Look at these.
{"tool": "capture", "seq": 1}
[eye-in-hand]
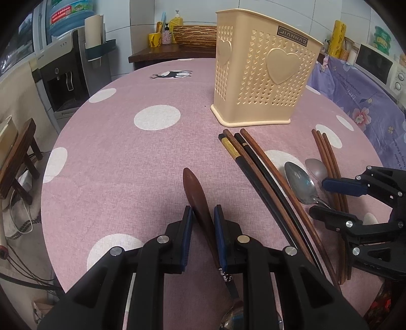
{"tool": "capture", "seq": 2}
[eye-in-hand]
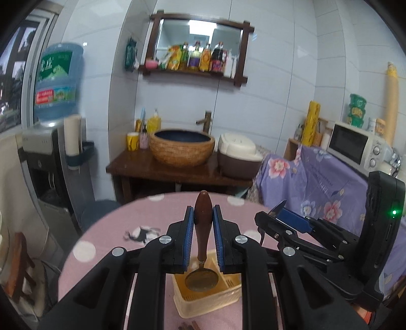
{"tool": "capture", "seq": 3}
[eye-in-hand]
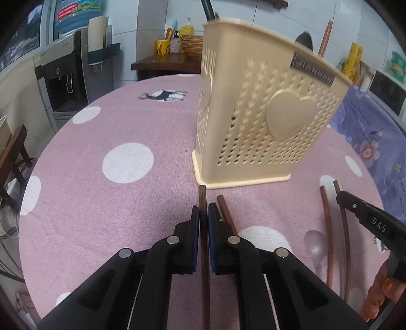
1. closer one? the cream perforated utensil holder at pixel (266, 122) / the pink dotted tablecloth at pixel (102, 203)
cream perforated utensil holder
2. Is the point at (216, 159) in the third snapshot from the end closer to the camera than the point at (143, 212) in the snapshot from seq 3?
No
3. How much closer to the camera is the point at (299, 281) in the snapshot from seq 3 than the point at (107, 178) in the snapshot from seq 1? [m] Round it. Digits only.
0.10
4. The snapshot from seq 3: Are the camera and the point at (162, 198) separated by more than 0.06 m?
Yes
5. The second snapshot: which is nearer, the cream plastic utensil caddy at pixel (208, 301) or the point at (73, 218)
cream plastic utensil caddy at pixel (208, 301)
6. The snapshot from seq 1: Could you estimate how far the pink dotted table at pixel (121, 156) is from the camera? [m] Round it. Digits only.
0.16
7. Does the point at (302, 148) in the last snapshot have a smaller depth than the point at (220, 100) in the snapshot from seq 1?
Yes
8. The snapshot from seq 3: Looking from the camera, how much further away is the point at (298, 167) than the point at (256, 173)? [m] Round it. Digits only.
0.05
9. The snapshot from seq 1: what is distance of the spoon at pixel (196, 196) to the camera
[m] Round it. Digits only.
0.13
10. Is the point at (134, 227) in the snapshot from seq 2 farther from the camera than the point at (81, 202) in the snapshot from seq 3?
Yes
